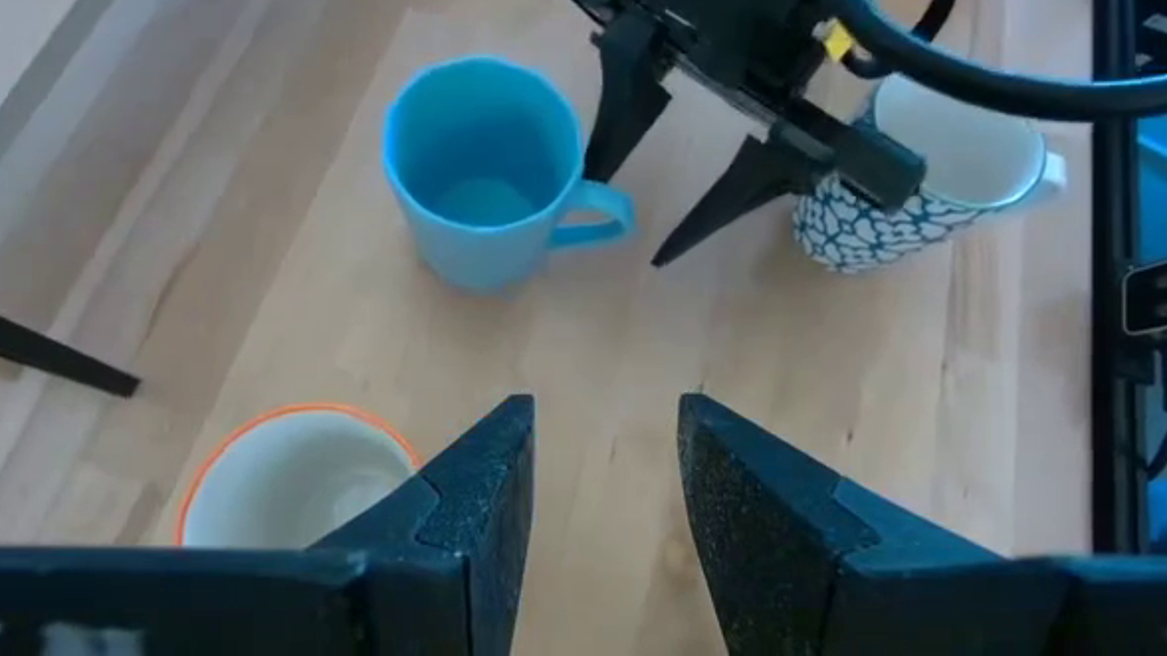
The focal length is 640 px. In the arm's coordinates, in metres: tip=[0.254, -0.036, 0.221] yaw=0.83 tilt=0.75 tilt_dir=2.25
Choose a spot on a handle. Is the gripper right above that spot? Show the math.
Handle: at (595, 201)
Where the gripper would land: (503, 517)
Offset right in the picture: about 0.034 m
Offset up in the picture: about 0.137 m
Picture right, in the arm's axes = (cos(yaw), sin(yaw)) = (cos(0.83), sin(0.83)) = (0.675, 0.738)
Picture up, in the arm's axes = (-sin(yaw), cos(yaw)) = (-0.738, 0.675)
Move = offset right * picture right + offset up * picture up = 0.034 * (0.675, 0.738) + 0.137 * (-0.738, 0.675) = (-0.078, 0.118) m
Goal = tip + move = (0.254, -0.036) + (-0.078, 0.118) = (0.176, 0.082) m
Distance to move = sqrt((-0.078)^2 + 0.118^2) = 0.141 m
Lined up (within 0.02 m)? 0.141 >= 0.02, so no
